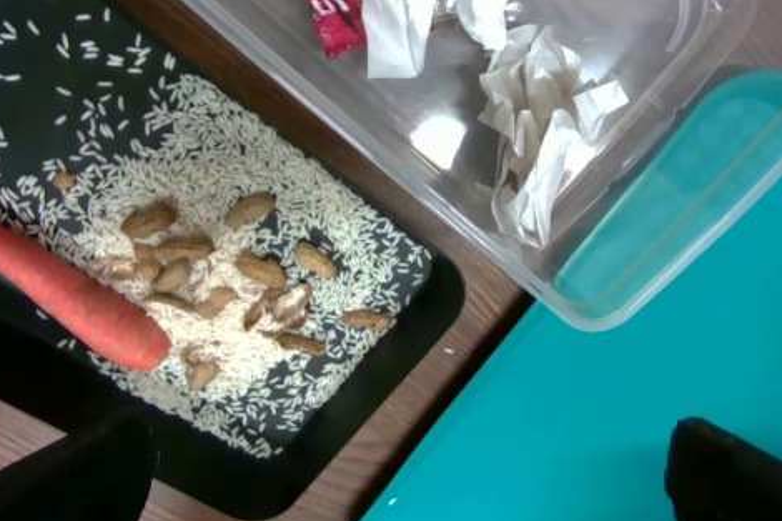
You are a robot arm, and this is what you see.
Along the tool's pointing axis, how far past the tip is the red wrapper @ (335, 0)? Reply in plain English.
Only counting the approach direction, the red wrapper @ (335, 0) is forward of the fingertip plane by 17.6 cm.

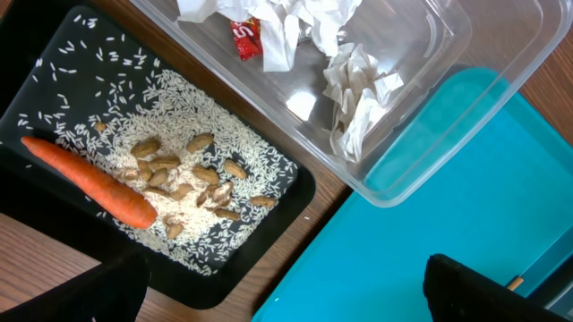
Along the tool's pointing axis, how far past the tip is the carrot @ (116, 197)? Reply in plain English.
Only counting the approach direction, the carrot @ (116, 197) is forward of the fingertip plane by 15.5 cm.

